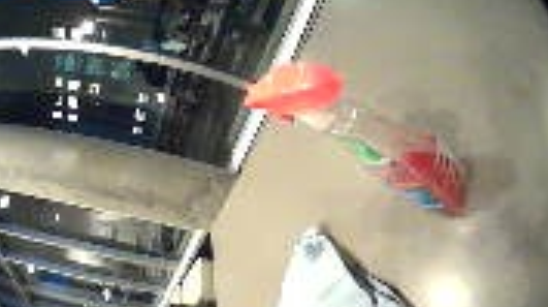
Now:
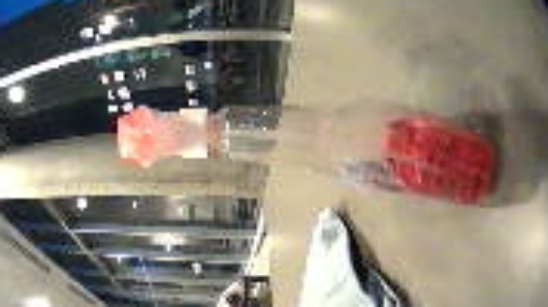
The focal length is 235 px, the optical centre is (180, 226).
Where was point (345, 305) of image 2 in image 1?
[339, 303]
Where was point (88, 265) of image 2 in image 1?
out of view
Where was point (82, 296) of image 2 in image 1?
out of view
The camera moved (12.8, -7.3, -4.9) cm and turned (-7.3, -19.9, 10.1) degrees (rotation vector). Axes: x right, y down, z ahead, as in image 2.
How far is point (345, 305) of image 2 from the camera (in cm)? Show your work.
In image 1: (339, 303)
Lens distortion: too large to triangulate
Depth by eye: about 26.1 cm
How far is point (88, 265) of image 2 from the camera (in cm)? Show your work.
In image 1: out of view, so can't triangulate
Depth by eye: about 556.3 cm
